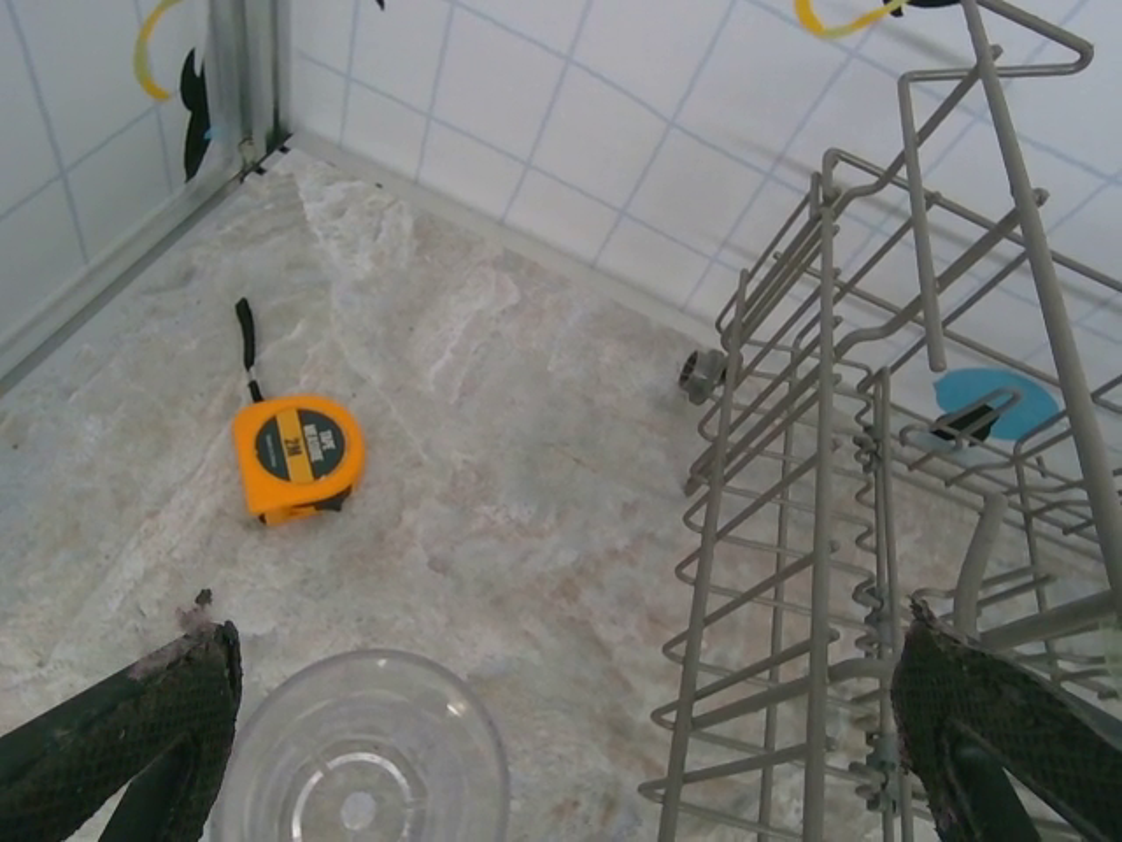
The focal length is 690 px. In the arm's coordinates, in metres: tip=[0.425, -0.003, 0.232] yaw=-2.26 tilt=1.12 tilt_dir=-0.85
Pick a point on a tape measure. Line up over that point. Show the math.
Tape measure: pixel (302, 455)
Going straight down, the gripper lands at: (390, 818)
Error right in the image ≈ -0.063 m
Error up in the image ≈ 0.146 m
Image right, in the arm's axes = (cos(yaw), sin(yaw)) = (cos(-2.26), sin(-2.26)) = (-0.636, -0.772)
Image up, in the arm's axes = (-sin(yaw), cos(yaw)) = (0.772, -0.636)
Move = error right · image right + error up · image up = -0.063 · (-0.636, -0.772) + 0.146 · (0.772, -0.636) = (0.153, -0.044) m
Goal = tip + move = (0.425, -0.003) + (0.153, -0.044) = (0.578, -0.047) m
Length of the move = √(0.153² + (-0.044)²) = 0.159 m
Lined up already (within 0.02 m)? 0.159 ≥ 0.02, so no
